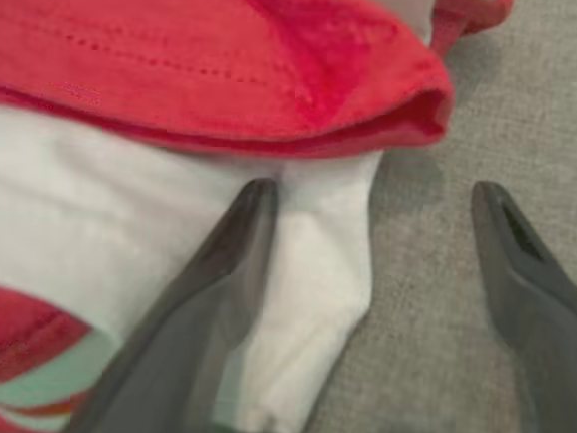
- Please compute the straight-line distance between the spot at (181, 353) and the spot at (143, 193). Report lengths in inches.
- Roughly 1.3 inches.
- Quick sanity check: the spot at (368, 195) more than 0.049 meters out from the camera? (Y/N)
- Y.
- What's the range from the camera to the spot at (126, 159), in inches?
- Roughly 3.7 inches.
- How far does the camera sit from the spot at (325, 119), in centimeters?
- Roughly 8.2 centimeters.
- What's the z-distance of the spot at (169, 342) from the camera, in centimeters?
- Roughly 7.2 centimeters.
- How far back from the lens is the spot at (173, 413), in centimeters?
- Roughly 6.7 centimeters.
